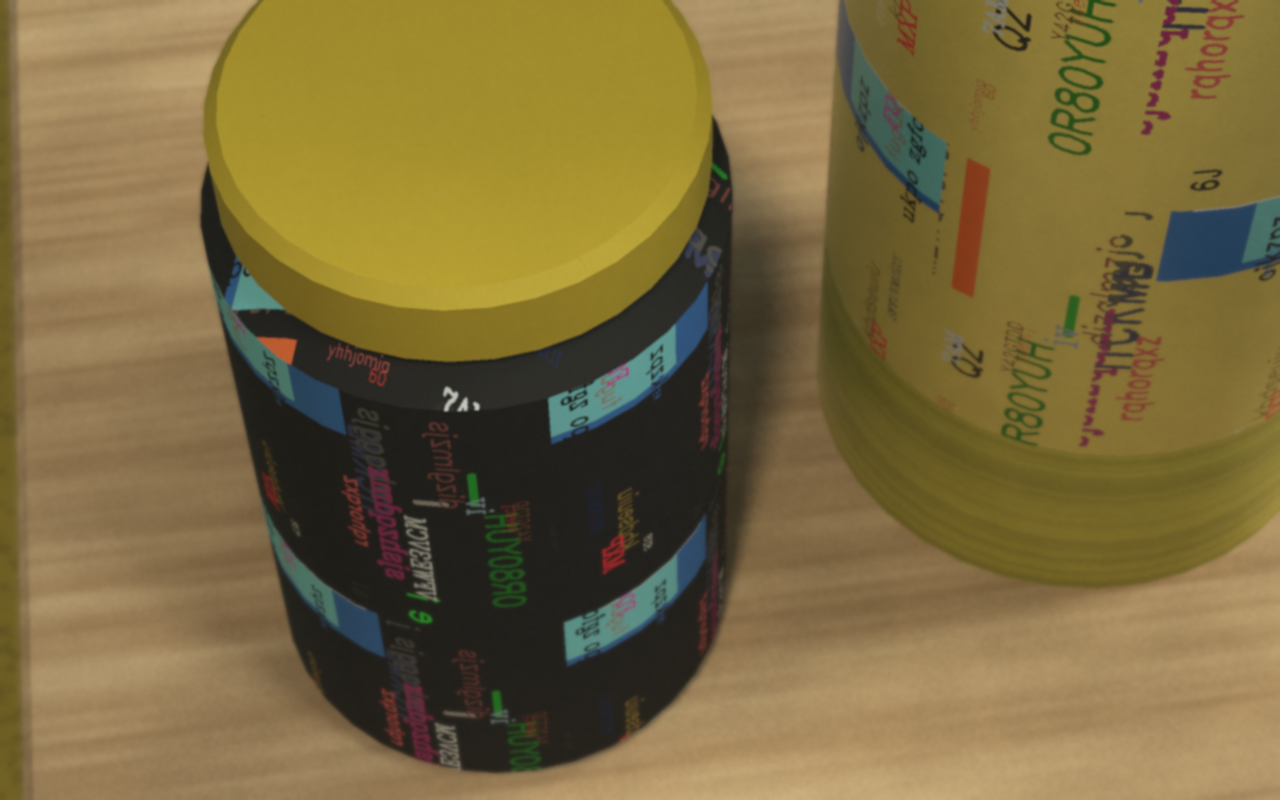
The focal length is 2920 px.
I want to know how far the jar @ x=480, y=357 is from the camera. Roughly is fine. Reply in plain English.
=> I'd estimate 371 mm.
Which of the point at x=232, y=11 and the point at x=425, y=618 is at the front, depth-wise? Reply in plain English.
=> Looks like the point at x=425, y=618.
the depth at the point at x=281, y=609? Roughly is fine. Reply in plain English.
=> I'd say 483 mm.
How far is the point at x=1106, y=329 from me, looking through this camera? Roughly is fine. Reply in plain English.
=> It's about 423 mm away.
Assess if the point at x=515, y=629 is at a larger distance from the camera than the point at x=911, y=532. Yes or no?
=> no
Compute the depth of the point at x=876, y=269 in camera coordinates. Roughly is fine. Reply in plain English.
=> I'd say 446 mm.
